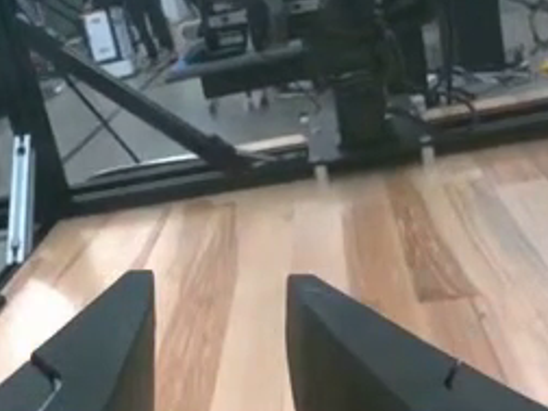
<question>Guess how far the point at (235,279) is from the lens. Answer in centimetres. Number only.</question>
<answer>57.4</answer>
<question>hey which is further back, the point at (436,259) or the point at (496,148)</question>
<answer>point at (496,148)</answer>
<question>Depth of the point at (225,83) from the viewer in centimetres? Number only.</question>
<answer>120.3</answer>
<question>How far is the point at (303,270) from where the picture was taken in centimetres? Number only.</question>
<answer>57.1</answer>
